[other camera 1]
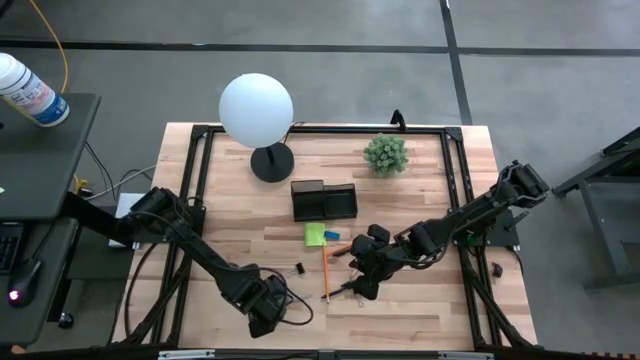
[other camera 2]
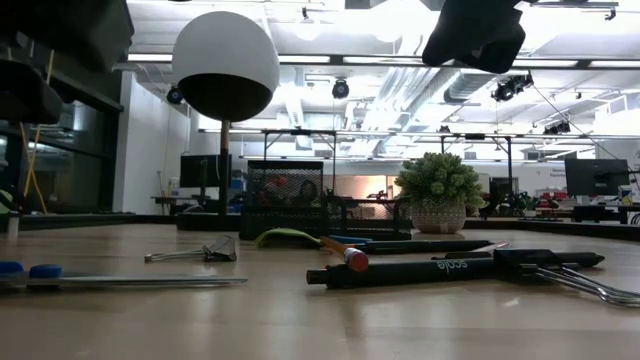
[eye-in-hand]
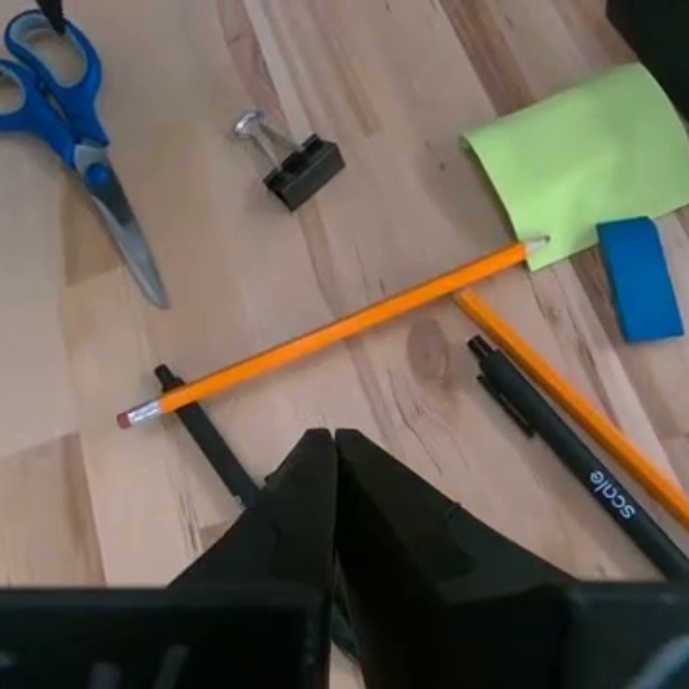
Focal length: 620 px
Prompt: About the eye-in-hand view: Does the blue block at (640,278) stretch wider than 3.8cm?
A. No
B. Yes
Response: A

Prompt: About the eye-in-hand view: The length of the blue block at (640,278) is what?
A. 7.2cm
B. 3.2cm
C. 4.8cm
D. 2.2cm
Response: C

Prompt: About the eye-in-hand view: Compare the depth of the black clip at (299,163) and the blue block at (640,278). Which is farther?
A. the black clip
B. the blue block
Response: A

